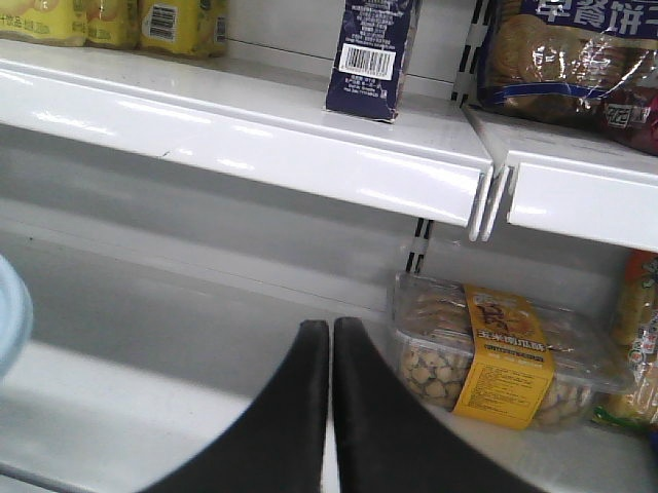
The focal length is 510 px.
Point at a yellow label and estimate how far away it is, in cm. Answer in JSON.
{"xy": [505, 354], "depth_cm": 47.5}
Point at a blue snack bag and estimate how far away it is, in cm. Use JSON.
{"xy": [570, 62], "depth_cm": 43.6}
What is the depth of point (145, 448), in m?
0.43
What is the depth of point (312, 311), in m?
0.67
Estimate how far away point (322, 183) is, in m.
0.25
